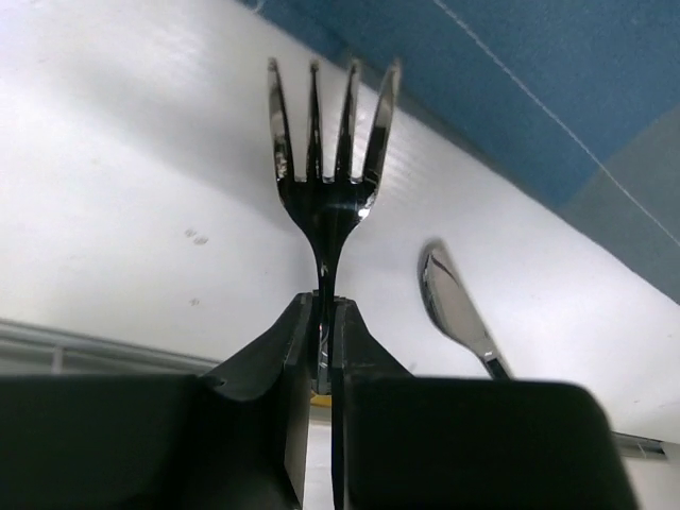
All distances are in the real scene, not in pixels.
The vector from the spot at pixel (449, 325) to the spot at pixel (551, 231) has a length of 73 mm.
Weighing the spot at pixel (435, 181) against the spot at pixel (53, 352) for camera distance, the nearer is the spot at pixel (435, 181).
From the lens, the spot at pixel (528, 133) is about 135 mm away.
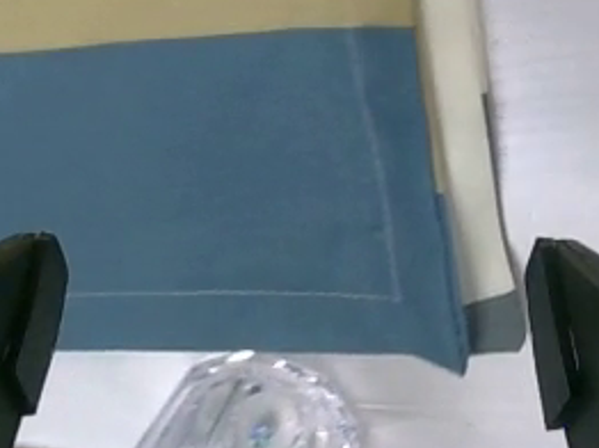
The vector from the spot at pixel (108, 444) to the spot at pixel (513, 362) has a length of 160 mm.
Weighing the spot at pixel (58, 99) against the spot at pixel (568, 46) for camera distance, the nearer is the spot at pixel (568, 46).
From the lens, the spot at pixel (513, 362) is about 274 mm away.
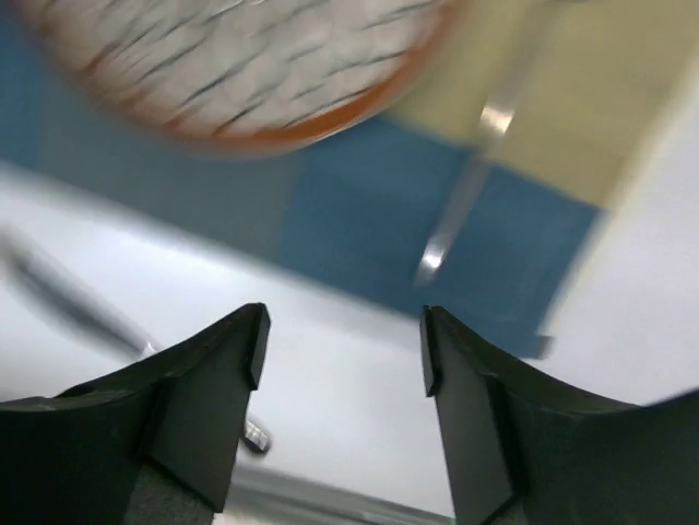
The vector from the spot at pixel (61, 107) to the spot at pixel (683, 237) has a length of 358 mm.
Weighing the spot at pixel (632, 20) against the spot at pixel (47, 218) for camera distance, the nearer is the spot at pixel (632, 20).
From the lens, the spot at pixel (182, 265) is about 258 mm away.
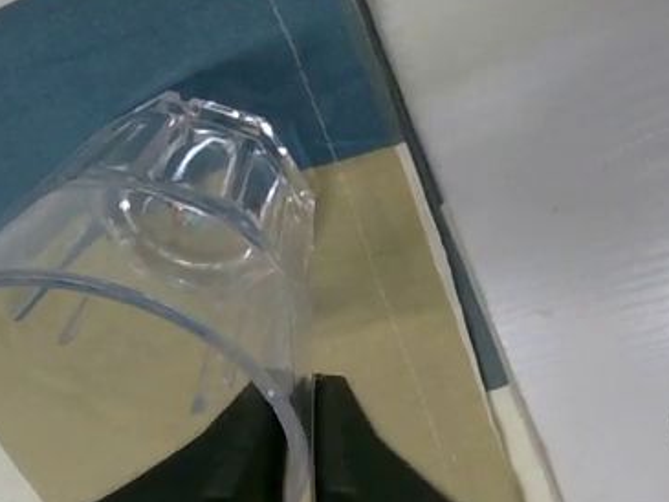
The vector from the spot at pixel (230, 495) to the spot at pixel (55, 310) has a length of 163 mm.
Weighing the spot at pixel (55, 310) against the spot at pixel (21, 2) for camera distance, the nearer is the spot at pixel (21, 2).
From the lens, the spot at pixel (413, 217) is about 201 mm away.
